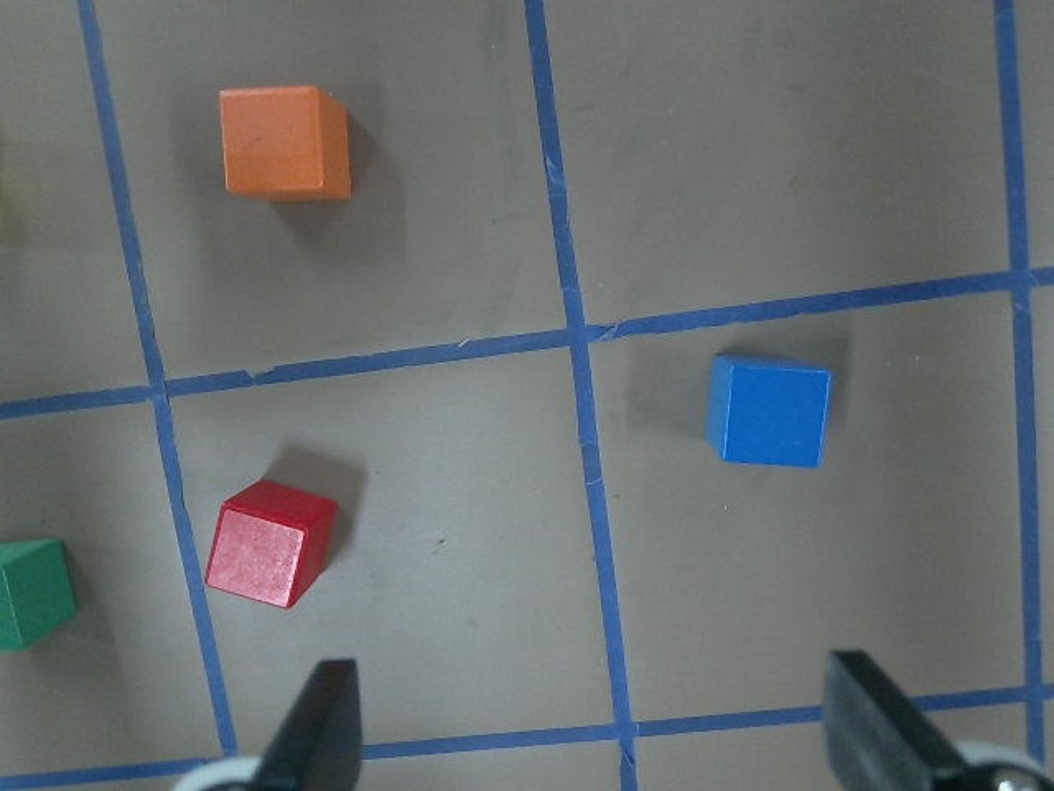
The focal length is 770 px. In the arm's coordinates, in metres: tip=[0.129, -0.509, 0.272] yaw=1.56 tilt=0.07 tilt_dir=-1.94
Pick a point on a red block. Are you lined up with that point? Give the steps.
Red block: at (272, 528)
Going straight down, the gripper lands at: (584, 454)
Error right in the picture ~ -0.164 m
Error up in the picture ~ -0.029 m
Picture right, in the arm's axes = (cos(yaw), sin(yaw)) = (cos(1.56), sin(1.56)) = (0.011, 1.000)
Picture up, in the arm's axes = (-sin(yaw), cos(yaw)) = (-1.000, 0.011)
Move = error right * picture right + error up * picture up = -0.164 * (0.011, 1.000) + (-0.029) * (-1.000, 0.011) = (0.027, -0.164) m
New position = tip + move = (0.129, -0.509) + (0.027, -0.164) = (0.156, -0.673) m
Length of the move = sqrt(0.027**2 + (-0.164)**2) = 0.166 m
Lined up (within 0.02 m)? 0.166 >= 0.02, so no
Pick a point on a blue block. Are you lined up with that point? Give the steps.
Blue block: at (766, 419)
Going straight down, the gripper lands at: (584, 454)
Error right in the picture ~ 0.089 m
Error up in the picture ~ 0.025 m
Picture right, in the arm's axes = (cos(yaw), sin(yaw)) = (cos(1.56), sin(1.56)) = (0.011, 1.000)
Picture up, in the arm's axes = (-sin(yaw), cos(yaw)) = (-1.000, 0.011)
Move = error right * picture right + error up * picture up = 0.089 * (0.011, 1.000) + 0.025 * (-1.000, 0.011) = (-0.024, 0.089) m
New position = tip + move = (0.129, -0.509) + (-0.024, 0.089) = (0.105, -0.420) m
Length of the move = sqrt((-0.024)**2 + 0.089**2) = 0.092 m
Lined up (within 0.02 m)? 0.092 >= 0.02, so no
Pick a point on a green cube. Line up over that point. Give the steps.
Green cube: at (38, 602)
Going straight down, the gripper lands at: (584, 454)
Error right in the picture ~ -0.316 m
Error up in the picture ~ -0.077 m
Picture right, in the arm's axes = (cos(yaw), sin(yaw)) = (cos(1.56), sin(1.56)) = (0.011, 1.000)
Picture up, in the arm's axes = (-sin(yaw), cos(yaw)) = (-1.000, 0.011)
Move = error right * picture right + error up * picture up = -0.316 * (0.011, 1.000) + (-0.077) * (-1.000, 0.011) = (0.074, -0.317) m
New position = tip + move = (0.129, -0.509) + (0.074, -0.317) = (0.203, -0.826) m
Length of the move = sqrt(0.074**2 + (-0.317)**2) = 0.326 m
Already lined up (within 0.02 m)? 0.326 >= 0.02, so no
